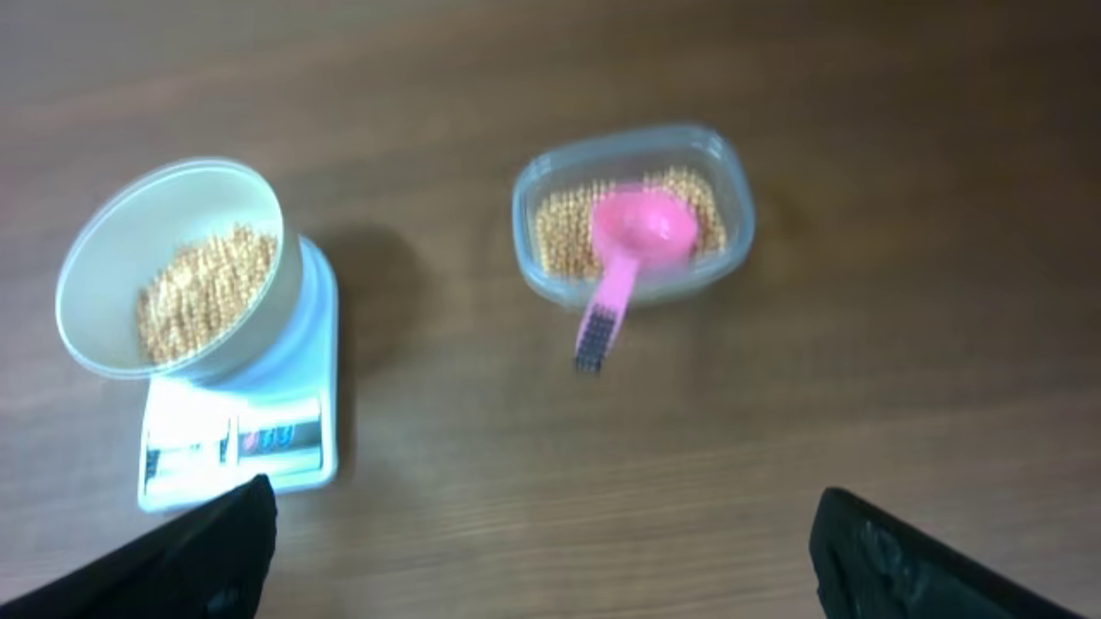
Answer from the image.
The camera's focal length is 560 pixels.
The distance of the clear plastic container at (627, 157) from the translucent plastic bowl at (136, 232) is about thirty-eight centimetres.
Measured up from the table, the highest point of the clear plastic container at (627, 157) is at seven centimetres.
